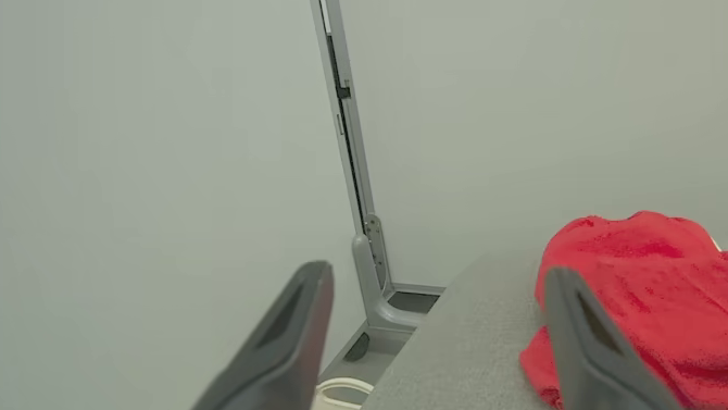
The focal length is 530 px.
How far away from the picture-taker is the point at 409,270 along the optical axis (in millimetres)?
1105

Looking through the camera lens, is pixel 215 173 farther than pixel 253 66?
No

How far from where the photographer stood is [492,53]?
87.6cm

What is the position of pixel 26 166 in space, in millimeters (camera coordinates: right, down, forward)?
(-290, -32, 487)

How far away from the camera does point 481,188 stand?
0.968 m

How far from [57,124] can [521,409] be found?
46.7 cm

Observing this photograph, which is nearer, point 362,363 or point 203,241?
point 203,241

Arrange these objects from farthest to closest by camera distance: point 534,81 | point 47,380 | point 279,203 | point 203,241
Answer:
1. point 534,81
2. point 279,203
3. point 203,241
4. point 47,380

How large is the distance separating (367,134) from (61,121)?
1.969 ft

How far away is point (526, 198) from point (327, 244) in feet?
1.188

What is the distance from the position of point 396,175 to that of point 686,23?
1.781 feet

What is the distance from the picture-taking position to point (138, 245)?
0.581m

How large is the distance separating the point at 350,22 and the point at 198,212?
0.492 meters

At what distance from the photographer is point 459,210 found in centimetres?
100.3

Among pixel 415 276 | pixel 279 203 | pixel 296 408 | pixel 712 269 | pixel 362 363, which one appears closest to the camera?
pixel 296 408

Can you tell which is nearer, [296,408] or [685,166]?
[296,408]

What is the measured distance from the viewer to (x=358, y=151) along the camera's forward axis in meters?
1.063

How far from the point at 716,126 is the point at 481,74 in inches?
14.66

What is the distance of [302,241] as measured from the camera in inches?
32.80

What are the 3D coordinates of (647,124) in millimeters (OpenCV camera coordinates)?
(441, -128, 799)

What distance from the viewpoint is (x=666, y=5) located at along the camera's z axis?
736 mm

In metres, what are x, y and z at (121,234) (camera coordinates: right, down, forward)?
(-0.246, 0.031, 0.564)

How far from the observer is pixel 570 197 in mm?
895
